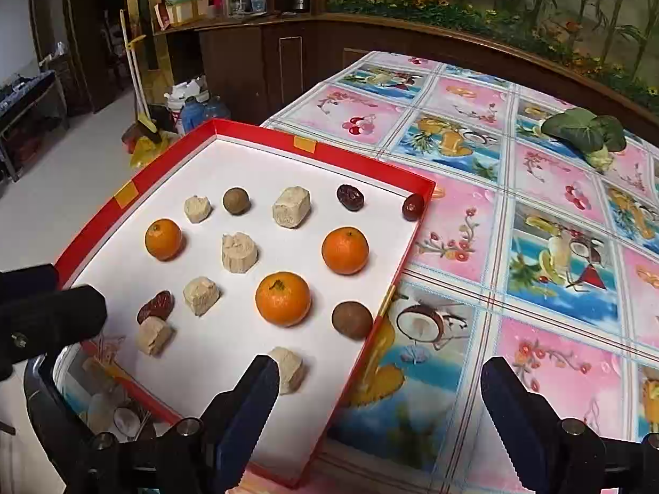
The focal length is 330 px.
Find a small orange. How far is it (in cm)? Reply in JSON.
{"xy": [282, 297], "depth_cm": 19.6}
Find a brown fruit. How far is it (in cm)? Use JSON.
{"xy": [350, 319], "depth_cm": 20.6}
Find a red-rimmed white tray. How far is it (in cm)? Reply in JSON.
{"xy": [208, 353], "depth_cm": 19.4}
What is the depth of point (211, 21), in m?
1.109
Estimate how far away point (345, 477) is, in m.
0.163
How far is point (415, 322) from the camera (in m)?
0.232
